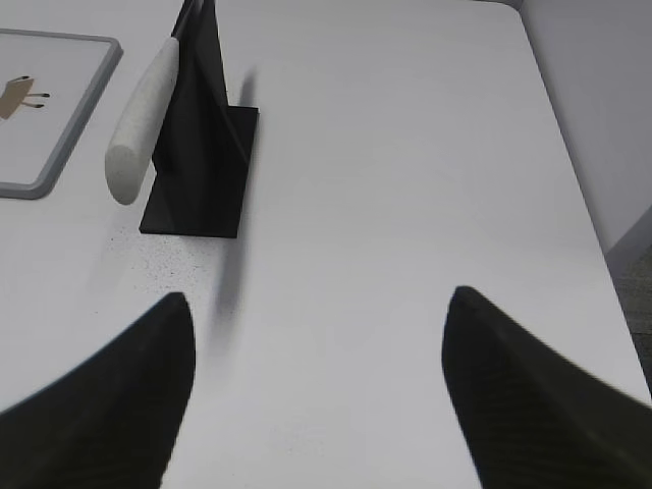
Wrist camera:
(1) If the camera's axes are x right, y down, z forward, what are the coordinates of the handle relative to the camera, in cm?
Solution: (-10.3, -4.7, 26.8)
